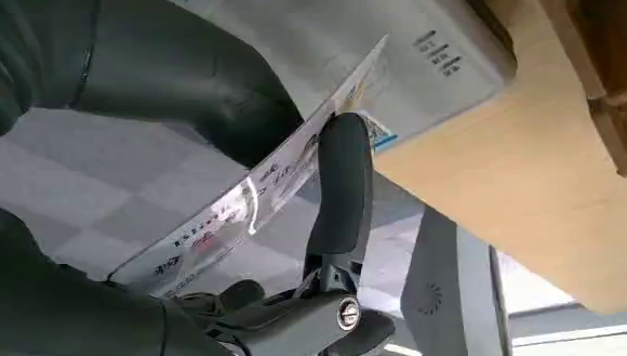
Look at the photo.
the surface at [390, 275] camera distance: 2804 millimeters.
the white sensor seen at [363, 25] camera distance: 158 millimeters.
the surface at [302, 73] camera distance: 178 millimeters.
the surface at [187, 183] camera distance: 2025 millimeters.
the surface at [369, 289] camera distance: 3066 millimeters.
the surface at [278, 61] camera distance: 173 millimeters.
